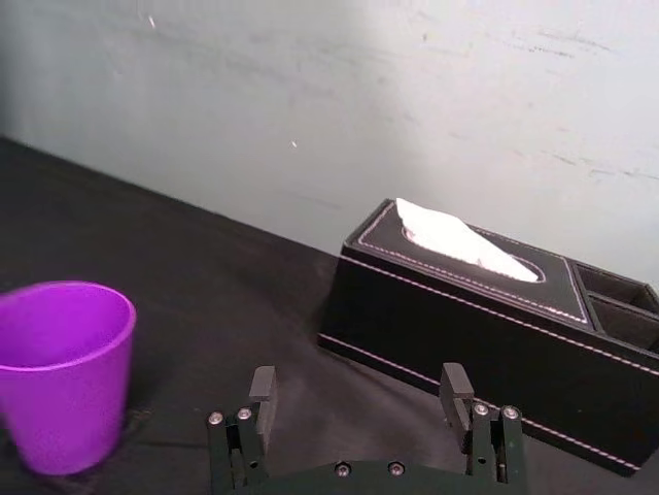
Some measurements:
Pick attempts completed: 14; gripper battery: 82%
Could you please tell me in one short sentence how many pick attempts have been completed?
14 pick attempts have been completed.
I'd like the distance from the camera to the purple cup seen at (x=65, y=372). Use millimeters. No need to be exact. Use a full sentence.
The purple cup seen at (x=65, y=372) has a depth from the camera of 164 mm.
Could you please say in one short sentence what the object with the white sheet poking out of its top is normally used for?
It is normally used for holding and dispensing tissues.
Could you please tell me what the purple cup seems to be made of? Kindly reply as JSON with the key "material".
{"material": "plastic"}
Depth to pixel (x=177, y=285), please. Use millimeters. No need to be exact. Use a full sentence.
The range from the camera to pixel (x=177, y=285) is 363 mm.
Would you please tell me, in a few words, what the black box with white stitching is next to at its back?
The pale wall
dist the purple cup seen at (x=65, y=372) to pixel (x=479, y=54), in millimeters? No need to be exact. Use a full sentence.
The distance from the purple cup seen at (x=65, y=372) to pixel (x=479, y=54) is 608 mm.
